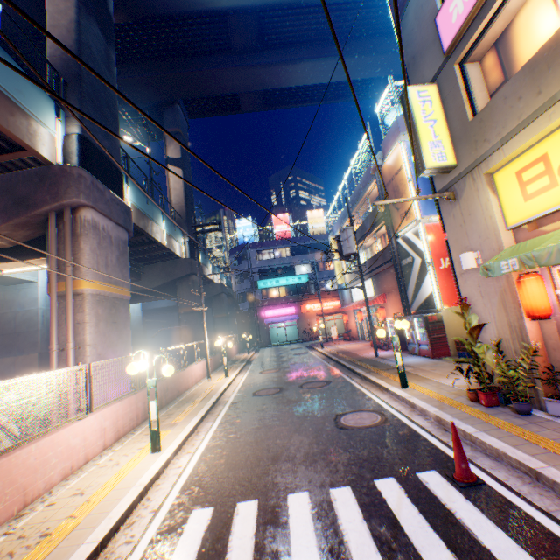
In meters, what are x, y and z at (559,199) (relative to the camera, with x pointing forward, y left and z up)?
(5.13, -5.12, 1.48)

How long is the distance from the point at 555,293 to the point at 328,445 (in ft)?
18.5

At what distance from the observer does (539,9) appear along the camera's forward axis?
18.1 ft

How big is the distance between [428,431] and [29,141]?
46.3ft

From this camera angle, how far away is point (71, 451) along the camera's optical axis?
605 centimetres

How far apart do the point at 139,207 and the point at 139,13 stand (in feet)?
45.1

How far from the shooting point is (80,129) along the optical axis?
10.9 meters

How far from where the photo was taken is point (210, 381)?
1562 centimetres

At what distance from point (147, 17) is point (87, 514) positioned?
26.7m

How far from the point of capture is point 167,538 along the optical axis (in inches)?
157

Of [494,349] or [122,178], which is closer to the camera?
[494,349]

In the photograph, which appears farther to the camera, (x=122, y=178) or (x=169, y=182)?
(x=169, y=182)

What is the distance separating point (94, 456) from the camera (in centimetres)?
675

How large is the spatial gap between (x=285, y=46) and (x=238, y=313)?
32.9 m

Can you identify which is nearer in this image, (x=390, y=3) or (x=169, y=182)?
(x=390, y=3)

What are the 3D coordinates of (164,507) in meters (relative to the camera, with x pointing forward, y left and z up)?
(4.74, 1.96, -3.86)

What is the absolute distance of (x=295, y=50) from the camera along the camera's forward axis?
2391cm

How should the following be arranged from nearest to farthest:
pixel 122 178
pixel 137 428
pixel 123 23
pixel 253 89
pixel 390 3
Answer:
pixel 137 428 → pixel 390 3 → pixel 122 178 → pixel 123 23 → pixel 253 89

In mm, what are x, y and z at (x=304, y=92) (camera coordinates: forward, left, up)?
(29219, -2602, 19586)

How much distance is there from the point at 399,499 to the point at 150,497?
428 centimetres

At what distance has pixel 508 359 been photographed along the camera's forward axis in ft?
20.3

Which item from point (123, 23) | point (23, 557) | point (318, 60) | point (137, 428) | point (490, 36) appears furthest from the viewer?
point (318, 60)

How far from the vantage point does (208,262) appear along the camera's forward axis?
3434 centimetres
